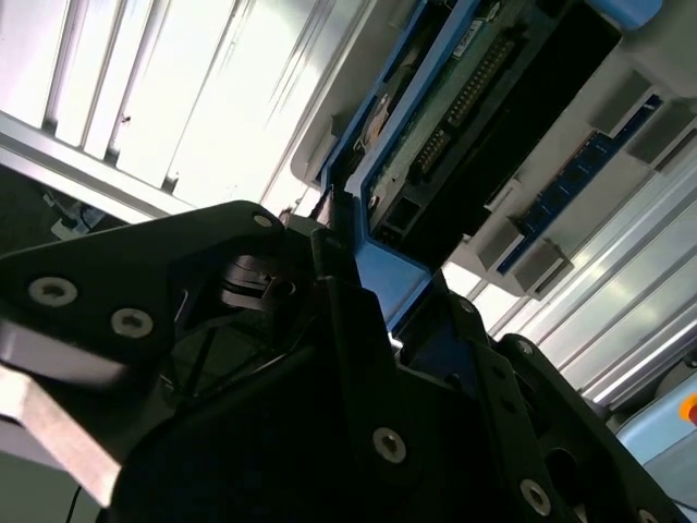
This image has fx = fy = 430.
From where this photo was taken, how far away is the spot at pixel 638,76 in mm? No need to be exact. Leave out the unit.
247
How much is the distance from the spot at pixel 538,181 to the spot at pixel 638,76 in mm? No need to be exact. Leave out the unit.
78
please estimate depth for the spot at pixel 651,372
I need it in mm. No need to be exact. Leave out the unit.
392
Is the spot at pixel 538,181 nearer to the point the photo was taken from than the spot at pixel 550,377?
No
